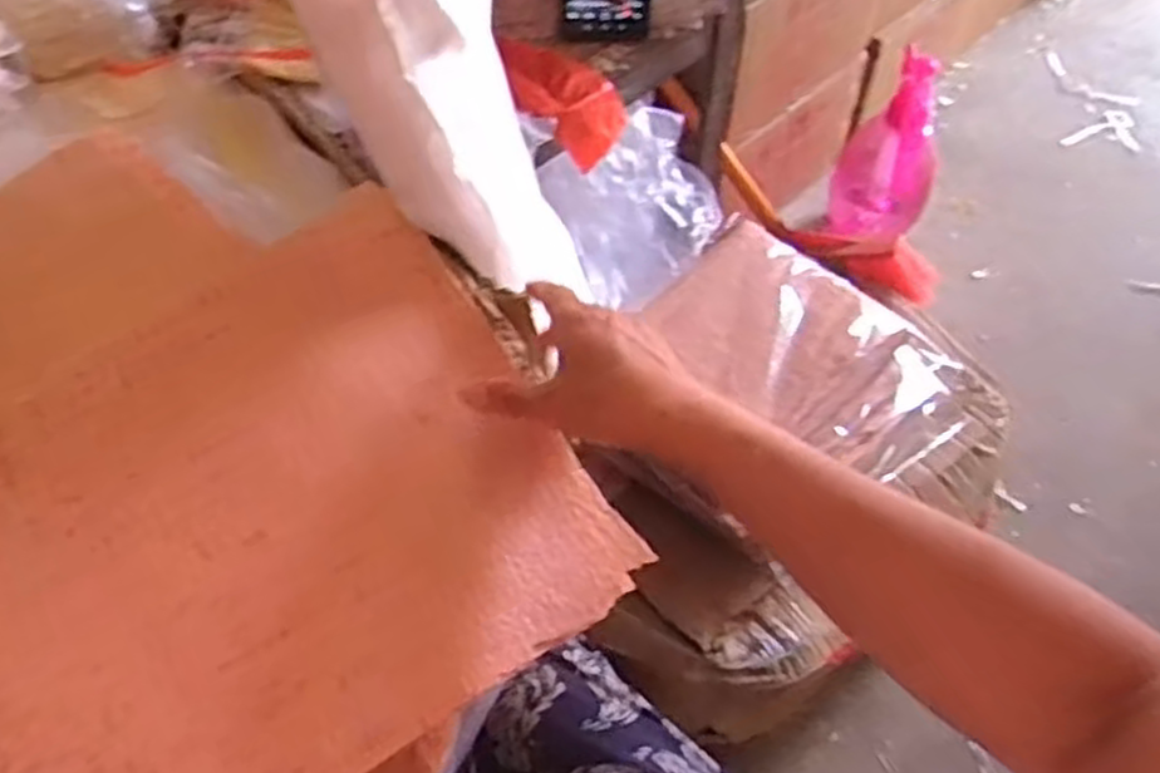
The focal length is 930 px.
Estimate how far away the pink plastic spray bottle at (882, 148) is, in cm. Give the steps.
Opposite edges: (927, 54), (857, 243)
True size ~ 26.4 cm
Size in pixels = sqrt((927 - 857)**2 + (243 - 54)**2) = 202 px
Distance from the camera = focal length * true size / size in pixels = 930 * 26.4 / 202 = 121.5 cm
